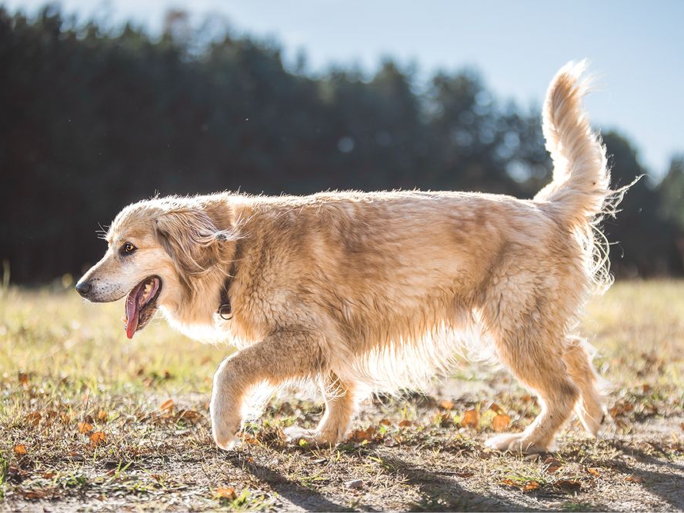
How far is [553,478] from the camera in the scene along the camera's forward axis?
12.3 ft

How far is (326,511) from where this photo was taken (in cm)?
323

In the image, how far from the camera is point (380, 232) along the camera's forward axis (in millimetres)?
4301

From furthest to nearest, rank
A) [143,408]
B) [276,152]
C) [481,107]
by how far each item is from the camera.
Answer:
[481,107] > [276,152] > [143,408]

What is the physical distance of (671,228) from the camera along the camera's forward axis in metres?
40.8

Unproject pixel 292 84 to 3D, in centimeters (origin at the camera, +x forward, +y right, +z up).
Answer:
(2931, -210, 731)

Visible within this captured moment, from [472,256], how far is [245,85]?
2380cm

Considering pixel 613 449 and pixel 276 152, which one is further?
pixel 276 152

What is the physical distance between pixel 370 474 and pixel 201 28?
28.1 m

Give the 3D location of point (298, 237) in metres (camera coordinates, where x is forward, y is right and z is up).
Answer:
(4.24, -0.27, 0.12)

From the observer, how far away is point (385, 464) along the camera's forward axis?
155 inches

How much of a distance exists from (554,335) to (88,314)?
678cm

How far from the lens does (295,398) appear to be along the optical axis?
5301mm

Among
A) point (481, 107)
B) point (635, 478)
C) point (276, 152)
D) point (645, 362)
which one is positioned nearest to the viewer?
point (635, 478)

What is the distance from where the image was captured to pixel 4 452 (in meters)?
3.64

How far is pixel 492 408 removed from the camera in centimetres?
532

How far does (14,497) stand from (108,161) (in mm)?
18429

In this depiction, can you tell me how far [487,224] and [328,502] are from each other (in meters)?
1.98

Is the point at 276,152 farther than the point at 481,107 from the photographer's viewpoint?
No

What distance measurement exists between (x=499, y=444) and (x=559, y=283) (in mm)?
1071

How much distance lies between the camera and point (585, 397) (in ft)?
15.2

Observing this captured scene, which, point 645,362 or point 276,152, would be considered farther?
point 276,152

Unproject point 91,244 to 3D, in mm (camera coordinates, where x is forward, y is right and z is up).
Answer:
(20145, -7343, 361)
